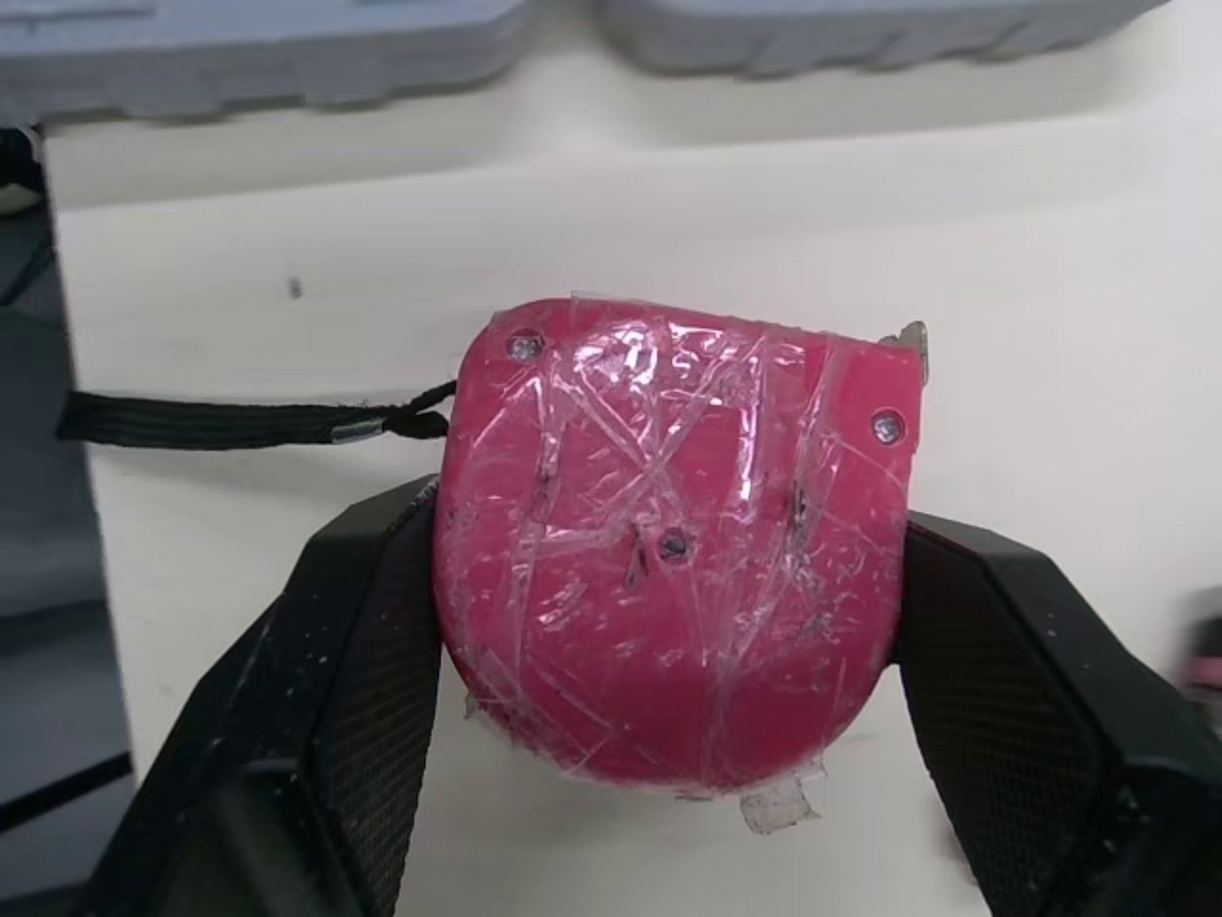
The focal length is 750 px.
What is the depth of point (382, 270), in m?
0.120
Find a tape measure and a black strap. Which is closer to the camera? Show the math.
Tape measure: at (667, 554), depth ≈ 8.3 cm
Black strap: at (230, 419), depth ≈ 11.3 cm
Depths: 8.3 < 11.3
Closer: tape measure
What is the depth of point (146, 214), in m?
0.114
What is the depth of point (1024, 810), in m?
0.065
